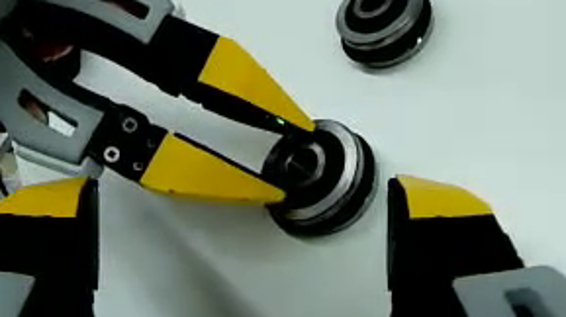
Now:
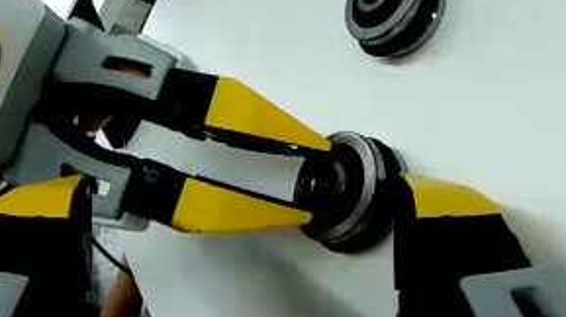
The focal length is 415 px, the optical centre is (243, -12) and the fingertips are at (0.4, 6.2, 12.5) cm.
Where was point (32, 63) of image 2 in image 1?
out of view
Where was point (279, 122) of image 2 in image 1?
[271, 94]
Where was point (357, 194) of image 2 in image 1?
[334, 181]
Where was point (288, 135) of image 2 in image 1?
[279, 109]
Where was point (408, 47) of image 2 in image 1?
[389, 61]
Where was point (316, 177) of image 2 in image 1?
[292, 157]
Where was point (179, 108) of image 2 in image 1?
[168, 57]
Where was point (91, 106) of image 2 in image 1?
[57, 34]
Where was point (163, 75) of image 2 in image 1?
[159, 19]
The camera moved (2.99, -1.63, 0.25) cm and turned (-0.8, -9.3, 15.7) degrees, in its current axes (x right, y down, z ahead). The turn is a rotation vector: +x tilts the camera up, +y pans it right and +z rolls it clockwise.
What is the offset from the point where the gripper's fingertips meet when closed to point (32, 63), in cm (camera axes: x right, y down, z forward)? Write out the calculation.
Same point in image 1: out of view, so can't triangulate
Estimated depth ≈ 14.1 cm
Right of the camera ≈ -8.0 cm
Down from the camera ≈ 2.8 cm
From the fingertips = (right, down, depth) - fingertips = (-8.0, 2.8, 14.1) - (0.4, 6.2, 12.5) = (-8.4, -3.4, 1.6) cm
Between the fingers? no
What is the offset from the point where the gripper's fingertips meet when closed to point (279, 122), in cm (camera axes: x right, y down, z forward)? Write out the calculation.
Same point in image 1: (271, 94)
Lens distortion: small
Corrected for the turn = (271, 94) rotated by (0.8, 9.3, -15.7) degrees = (367, 70)
Disparity in x = 367 - 279 = 88 px
Pixels from centre = 367 - 243 = 124 px
Depth = (focal length × move right - pixels from centre × move ahead) / disparity = (415 × 2.99 - 124 × 0.25) / 88 = (1240.85 - 31) / 88 = 1209.85 / 88 = 13.7 cm
Right of the camera = (x - centre x) × depth / focal length = (279 - 243) × 13.7 / 415 = 1.2 cm
Down from the camera = (y - centre y) × depth / focal length = (122 - (-12)) × 13.7 / 415 = 4.4 cm
From the fingertips = (right, down, depth) - fingertips = (1.2, 4.4, 13.7) - (0.4, 6.2, 12.5) = (0.8, -1.8, 1.2) cm
Between the fingers? maybe
